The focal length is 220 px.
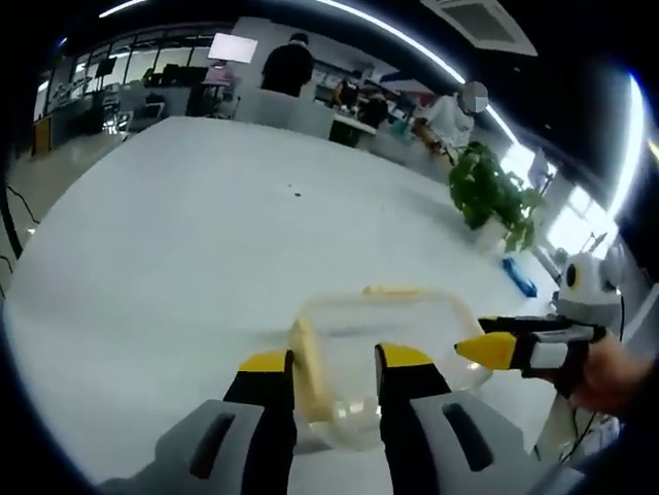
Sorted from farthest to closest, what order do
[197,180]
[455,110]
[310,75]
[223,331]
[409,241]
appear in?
[310,75], [455,110], [409,241], [197,180], [223,331]

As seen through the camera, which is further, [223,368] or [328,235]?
[328,235]

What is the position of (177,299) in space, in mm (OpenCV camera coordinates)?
(-150, 50, 162)

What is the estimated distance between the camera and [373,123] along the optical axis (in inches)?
146.21

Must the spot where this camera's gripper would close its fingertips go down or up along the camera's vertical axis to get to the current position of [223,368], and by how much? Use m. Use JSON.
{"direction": "down", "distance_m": 0.047}

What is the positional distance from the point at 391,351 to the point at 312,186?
40.8 cm

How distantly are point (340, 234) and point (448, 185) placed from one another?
48.57 inches

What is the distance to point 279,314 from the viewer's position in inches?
7.95

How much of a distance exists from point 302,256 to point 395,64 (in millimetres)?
5659

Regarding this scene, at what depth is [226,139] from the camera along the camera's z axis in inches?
20.34

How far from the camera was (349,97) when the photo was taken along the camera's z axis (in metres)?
3.319

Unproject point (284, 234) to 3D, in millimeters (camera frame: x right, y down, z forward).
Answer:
(-71, -17, 296)

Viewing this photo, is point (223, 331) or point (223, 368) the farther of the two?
point (223, 331)

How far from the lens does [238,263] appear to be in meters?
0.228

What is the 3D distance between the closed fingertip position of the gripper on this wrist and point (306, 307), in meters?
0.094

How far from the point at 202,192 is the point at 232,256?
0.155 m

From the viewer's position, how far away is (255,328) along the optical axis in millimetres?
179

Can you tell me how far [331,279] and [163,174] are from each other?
0.358 m

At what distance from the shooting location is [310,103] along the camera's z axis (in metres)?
0.819

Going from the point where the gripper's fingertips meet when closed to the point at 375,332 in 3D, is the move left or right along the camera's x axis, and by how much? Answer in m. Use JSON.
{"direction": "right", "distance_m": 0.042}

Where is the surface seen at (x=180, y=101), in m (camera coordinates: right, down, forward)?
(-2.606, -2.438, 2.320)

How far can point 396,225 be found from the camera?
462mm

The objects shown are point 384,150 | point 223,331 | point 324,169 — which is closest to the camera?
point 223,331

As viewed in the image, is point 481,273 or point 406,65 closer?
point 481,273

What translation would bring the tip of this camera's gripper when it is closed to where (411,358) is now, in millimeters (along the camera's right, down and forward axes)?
(36, -1, -40)

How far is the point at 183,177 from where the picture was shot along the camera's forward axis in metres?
0.307

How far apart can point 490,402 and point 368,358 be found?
21.2 cm
